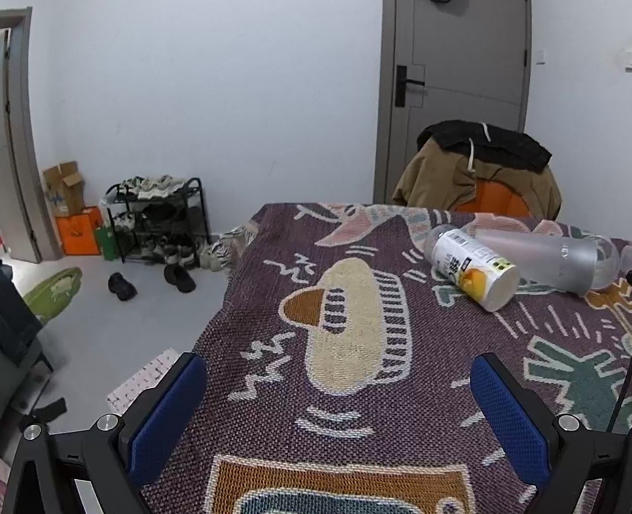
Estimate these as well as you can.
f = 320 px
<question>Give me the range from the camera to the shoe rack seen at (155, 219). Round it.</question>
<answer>170 centimeters</answer>
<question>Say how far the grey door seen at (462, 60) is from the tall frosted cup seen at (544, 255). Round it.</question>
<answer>152 centimeters</answer>
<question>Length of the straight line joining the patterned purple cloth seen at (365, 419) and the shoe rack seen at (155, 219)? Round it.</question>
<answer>182 centimeters</answer>
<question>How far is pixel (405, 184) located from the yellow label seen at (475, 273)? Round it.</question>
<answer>79 centimeters</answer>
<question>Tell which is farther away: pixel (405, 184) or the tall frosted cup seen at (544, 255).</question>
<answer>pixel (405, 184)</answer>
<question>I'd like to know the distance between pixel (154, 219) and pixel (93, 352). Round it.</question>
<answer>85 centimeters</answer>
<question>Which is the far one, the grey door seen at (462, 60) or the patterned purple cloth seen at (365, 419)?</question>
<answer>the grey door</answer>
